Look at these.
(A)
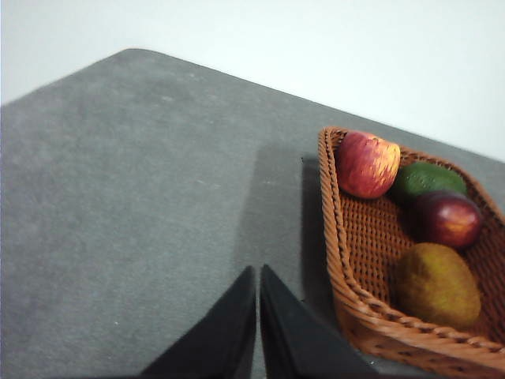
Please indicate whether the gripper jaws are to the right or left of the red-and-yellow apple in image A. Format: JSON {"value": "left"}
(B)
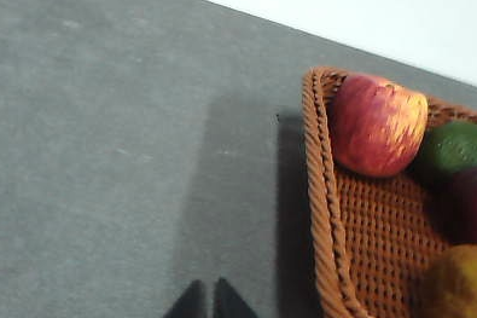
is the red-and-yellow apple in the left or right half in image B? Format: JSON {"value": "right"}
